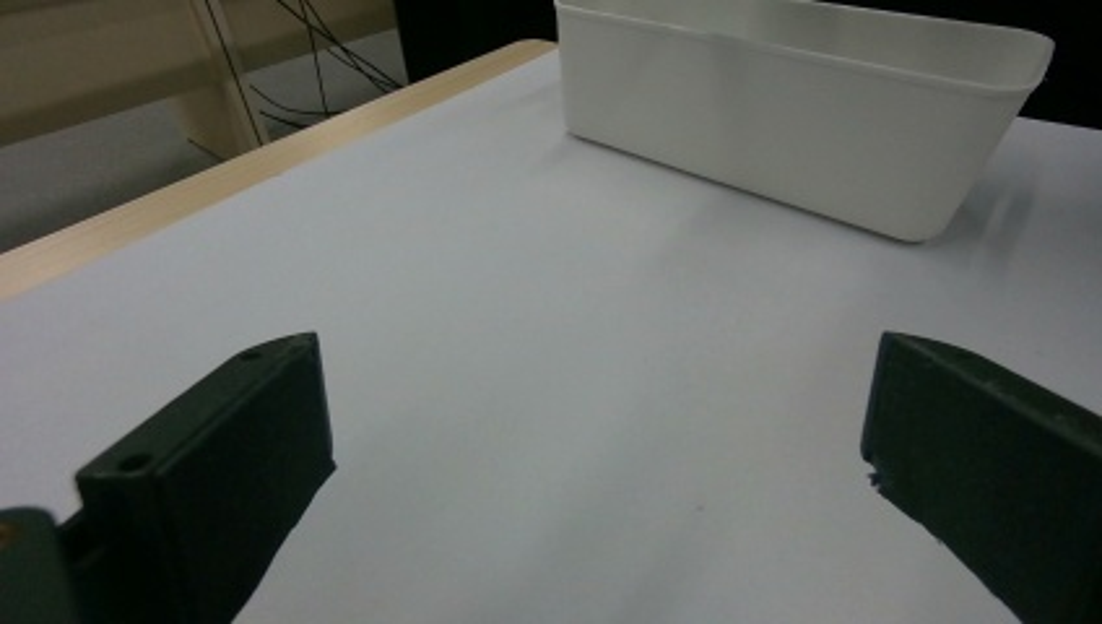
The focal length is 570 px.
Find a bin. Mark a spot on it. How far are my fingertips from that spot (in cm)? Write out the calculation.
Where the fingertips would meet: at (599, 349), depth ≈ 11.4 cm
Bin: at (807, 131), depth ≈ 32.0 cm
Ahead = object depth − fingertip depth = 32.0 − 11.4 = 20.6 cm
Right of the fingertips ≈ 13.6 cm
Down from the fingertips ≈ -11.1 cm
Straight-line distance = √(ahead² + right² + down²) = √(20.6² + 13.6² + (-11.1)²) = 27.1 cm
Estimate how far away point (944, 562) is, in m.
0.20
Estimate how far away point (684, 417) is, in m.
0.24
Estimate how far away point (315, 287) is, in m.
0.31
